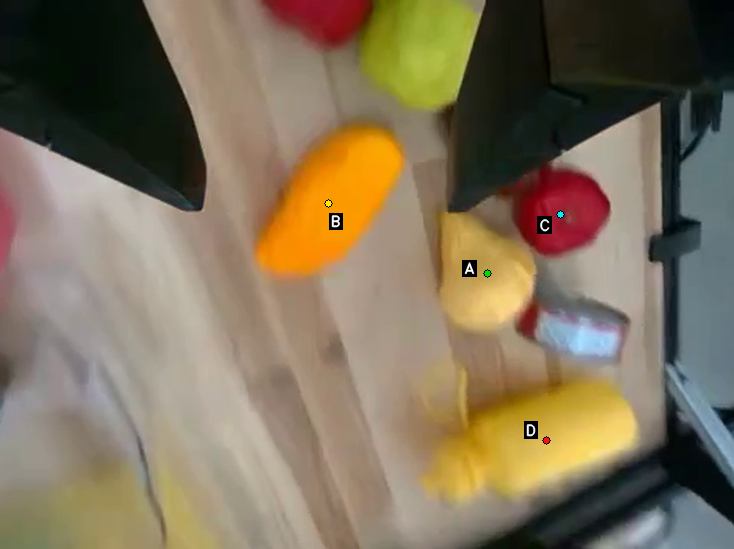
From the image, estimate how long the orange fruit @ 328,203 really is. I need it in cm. 11.5 cm
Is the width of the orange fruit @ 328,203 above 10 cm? No
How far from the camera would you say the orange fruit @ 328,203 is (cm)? 30.8 cm
